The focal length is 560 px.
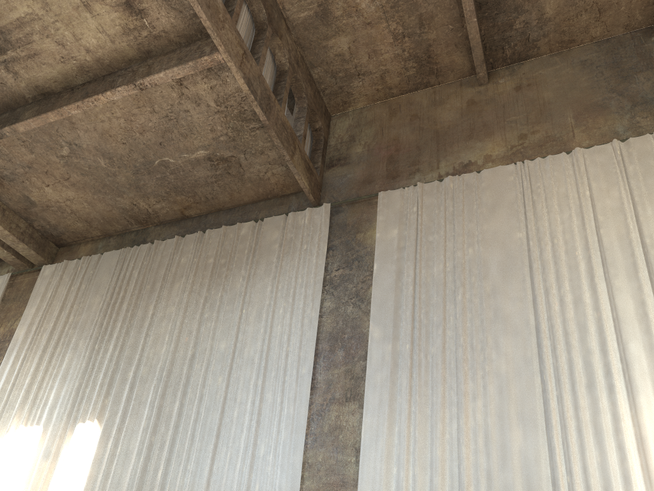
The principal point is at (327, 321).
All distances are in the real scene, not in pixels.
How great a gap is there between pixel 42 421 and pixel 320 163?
7.58 m

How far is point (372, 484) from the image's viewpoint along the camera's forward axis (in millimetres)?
7770

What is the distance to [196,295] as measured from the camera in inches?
437

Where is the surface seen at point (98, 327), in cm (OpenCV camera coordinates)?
(-478, 12, 1174)

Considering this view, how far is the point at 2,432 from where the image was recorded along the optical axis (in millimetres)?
11310

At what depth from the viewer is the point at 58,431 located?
1070 cm

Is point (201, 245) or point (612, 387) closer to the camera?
point (612, 387)

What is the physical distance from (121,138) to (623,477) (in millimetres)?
10207

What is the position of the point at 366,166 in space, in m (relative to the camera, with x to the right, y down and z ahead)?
(0.81, -3.14, 11.38)

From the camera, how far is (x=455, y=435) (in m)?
7.70

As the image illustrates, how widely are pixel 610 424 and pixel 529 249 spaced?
9.91 feet

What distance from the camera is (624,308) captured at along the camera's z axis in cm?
765

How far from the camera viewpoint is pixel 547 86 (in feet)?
34.7

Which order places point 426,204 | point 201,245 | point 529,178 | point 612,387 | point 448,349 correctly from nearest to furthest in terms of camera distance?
1. point 612,387
2. point 448,349
3. point 529,178
4. point 426,204
5. point 201,245

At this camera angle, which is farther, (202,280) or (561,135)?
(202,280)

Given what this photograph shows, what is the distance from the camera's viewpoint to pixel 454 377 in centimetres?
815

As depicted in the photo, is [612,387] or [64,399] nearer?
[612,387]

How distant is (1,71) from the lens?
32.4 ft

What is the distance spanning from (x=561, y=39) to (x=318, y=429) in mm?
8656

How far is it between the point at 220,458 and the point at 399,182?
6.04m

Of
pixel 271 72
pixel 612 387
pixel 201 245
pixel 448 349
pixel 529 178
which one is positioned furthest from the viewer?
pixel 201 245

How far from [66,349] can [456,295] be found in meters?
8.18

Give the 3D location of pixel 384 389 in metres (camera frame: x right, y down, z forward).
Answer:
(0.87, 1.02, 8.44)
